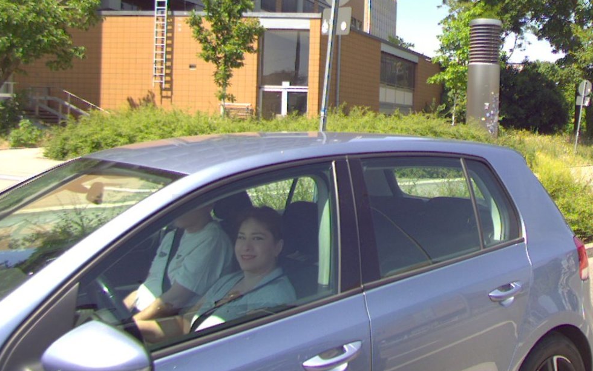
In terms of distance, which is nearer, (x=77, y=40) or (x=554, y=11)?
(x=77, y=40)

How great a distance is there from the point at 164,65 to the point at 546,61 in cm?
1834

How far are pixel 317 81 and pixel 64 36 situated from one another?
8.72 metres

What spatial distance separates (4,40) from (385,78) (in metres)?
16.1

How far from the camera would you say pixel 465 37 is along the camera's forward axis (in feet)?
67.2

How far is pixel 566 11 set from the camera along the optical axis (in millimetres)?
30251

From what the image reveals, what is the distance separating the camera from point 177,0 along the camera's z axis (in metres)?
34.3

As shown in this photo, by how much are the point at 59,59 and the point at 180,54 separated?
4.68m

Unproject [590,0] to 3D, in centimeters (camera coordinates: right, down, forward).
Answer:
(512, -308, 978)

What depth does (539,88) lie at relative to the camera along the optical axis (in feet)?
129

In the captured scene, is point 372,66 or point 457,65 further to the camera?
point 372,66

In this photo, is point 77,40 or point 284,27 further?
point 77,40

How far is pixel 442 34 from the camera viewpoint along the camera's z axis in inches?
836

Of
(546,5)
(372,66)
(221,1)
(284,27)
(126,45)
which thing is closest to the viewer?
(221,1)

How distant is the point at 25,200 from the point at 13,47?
63.5 feet

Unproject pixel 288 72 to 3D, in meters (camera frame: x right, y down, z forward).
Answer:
(-0.29, -4.73, 25.83)

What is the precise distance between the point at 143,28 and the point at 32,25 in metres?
5.17

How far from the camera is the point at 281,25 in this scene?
22.4 m

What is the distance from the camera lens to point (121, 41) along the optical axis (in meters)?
24.7

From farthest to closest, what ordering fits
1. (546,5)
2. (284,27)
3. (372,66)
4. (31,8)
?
(546,5) > (372,66) > (284,27) > (31,8)

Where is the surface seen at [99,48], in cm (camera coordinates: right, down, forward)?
(-800, -544, 2508)

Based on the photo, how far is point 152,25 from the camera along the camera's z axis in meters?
24.2

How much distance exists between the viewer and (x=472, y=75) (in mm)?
16900
